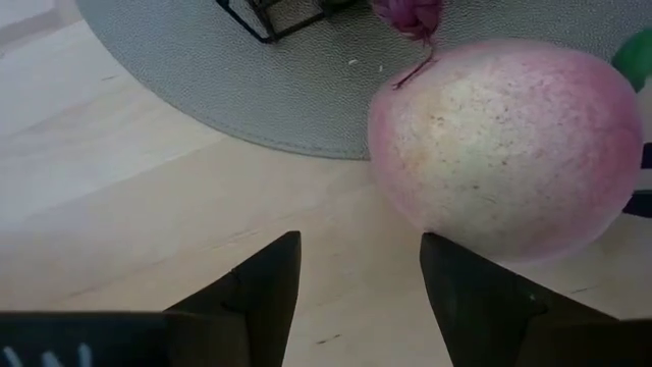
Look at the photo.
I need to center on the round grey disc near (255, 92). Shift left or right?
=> left
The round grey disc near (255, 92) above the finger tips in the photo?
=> yes
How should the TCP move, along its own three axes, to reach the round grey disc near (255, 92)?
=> left by 0.045 m, then up by 0.044 m, then forward by 0.063 m
